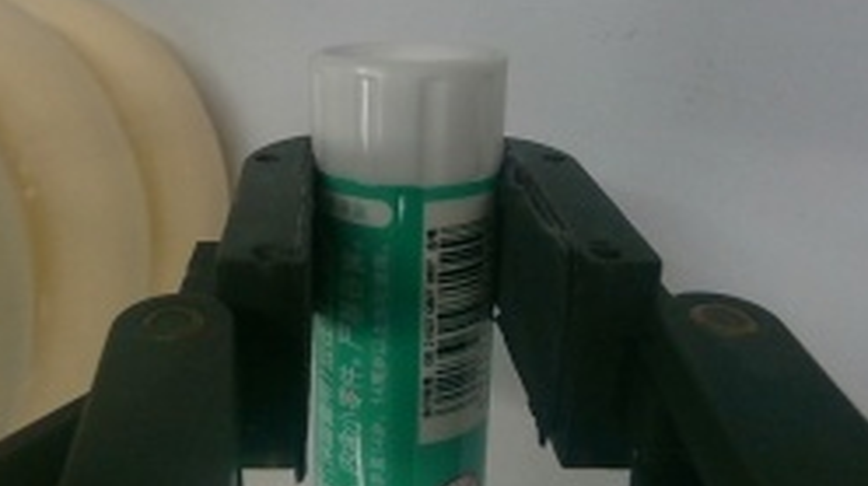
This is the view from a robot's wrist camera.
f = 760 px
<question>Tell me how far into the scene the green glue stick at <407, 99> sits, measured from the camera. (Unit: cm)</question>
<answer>~8.4 centimetres</answer>
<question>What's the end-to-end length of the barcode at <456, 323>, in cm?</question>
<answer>~2.3 centimetres</answer>
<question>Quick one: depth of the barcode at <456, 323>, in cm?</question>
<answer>~8.7 centimetres</answer>
